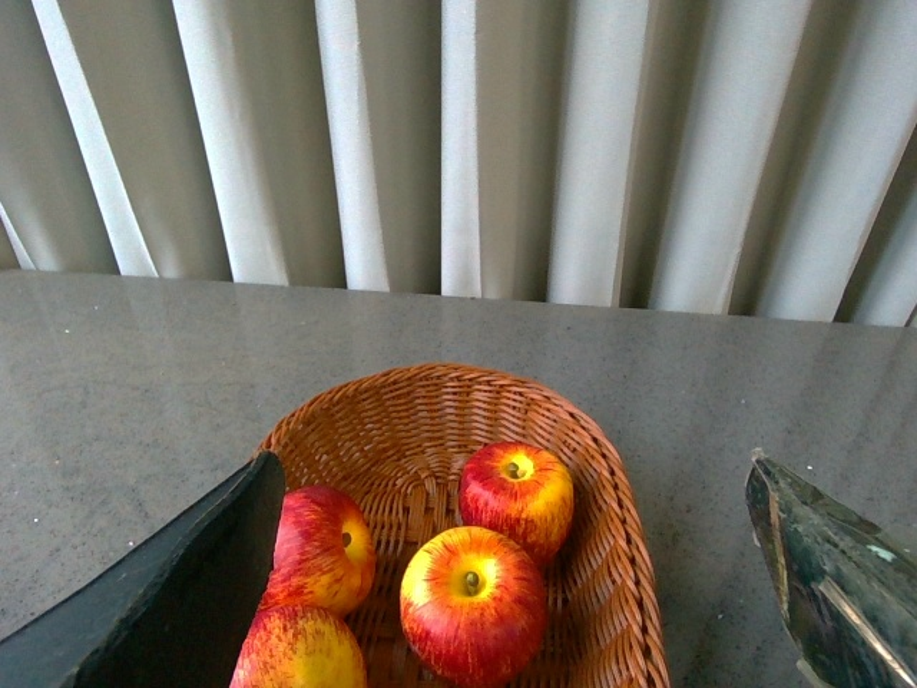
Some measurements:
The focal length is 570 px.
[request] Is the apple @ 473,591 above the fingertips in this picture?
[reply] no
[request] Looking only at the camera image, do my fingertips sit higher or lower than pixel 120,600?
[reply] higher
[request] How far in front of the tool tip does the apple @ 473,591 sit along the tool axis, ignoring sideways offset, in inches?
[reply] 4.0
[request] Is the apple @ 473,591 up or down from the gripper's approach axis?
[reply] down
